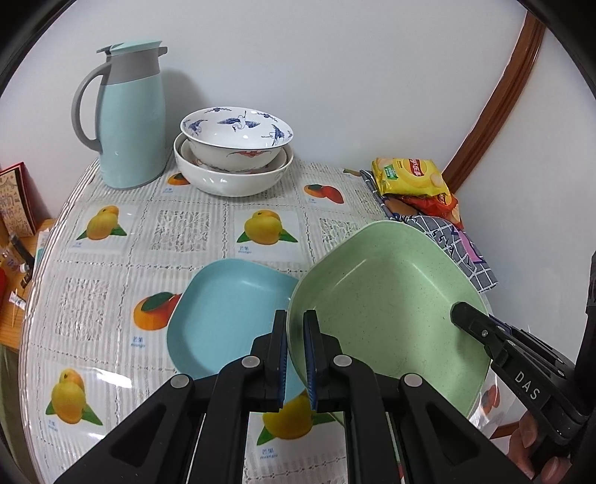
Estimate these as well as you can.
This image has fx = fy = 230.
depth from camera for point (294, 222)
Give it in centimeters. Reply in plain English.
Estimated at 34.7 cm.
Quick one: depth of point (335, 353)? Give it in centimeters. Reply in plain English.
It's 8.6 cm away.
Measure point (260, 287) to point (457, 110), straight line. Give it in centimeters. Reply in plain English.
The distance is about 69.4 cm.
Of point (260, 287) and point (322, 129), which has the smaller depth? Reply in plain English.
Point (260, 287) is closest.
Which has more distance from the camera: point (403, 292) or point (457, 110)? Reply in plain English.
Probably point (457, 110).
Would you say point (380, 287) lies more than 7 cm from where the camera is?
yep
